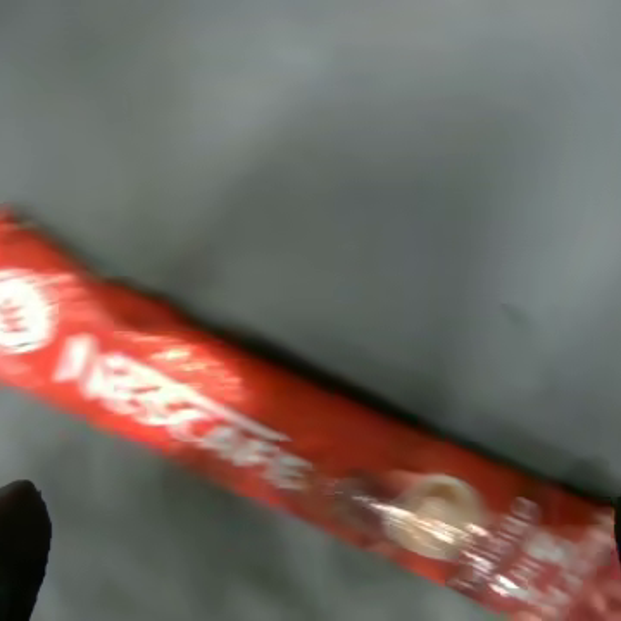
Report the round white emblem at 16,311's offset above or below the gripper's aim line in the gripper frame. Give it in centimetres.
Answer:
The gripper should go 2.8 centimetres up.
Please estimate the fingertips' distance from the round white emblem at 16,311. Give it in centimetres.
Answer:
It measures 6.6 centimetres.
